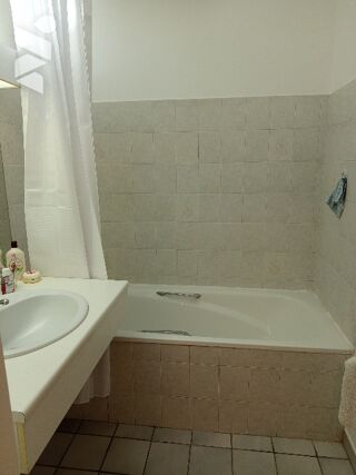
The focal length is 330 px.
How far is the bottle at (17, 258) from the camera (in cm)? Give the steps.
Edge pixels: (14, 240), (17, 281)
True size ≈ 19.5 cm
Apparent size = sqrt((17 - 14)^2 + (281 - 240)^2) = 41 px
Distance = focal length * true size / apparent size = 330 * 19.5 / 41 = 157.0 cm
